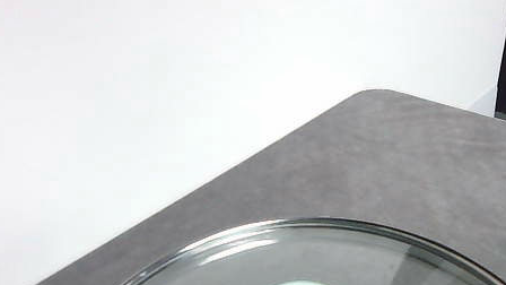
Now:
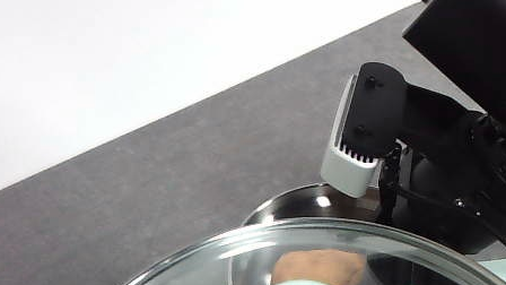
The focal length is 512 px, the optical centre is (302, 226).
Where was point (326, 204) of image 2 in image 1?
out of view
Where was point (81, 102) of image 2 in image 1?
out of view
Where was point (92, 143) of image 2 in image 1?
out of view
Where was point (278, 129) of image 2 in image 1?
hidden
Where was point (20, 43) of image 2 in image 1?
out of view
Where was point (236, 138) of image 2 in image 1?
hidden
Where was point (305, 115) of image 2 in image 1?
hidden
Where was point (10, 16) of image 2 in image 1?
out of view
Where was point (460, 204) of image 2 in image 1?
out of view
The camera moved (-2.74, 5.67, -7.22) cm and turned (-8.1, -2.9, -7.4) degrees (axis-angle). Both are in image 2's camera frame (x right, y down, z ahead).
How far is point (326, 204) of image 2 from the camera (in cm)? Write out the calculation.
In image 1: out of view, so can't triangulate
Depth by eye ≈ 40.9 cm
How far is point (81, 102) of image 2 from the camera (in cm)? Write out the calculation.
In image 1: out of view, so can't triangulate
Depth by eye ≈ 59.3 cm
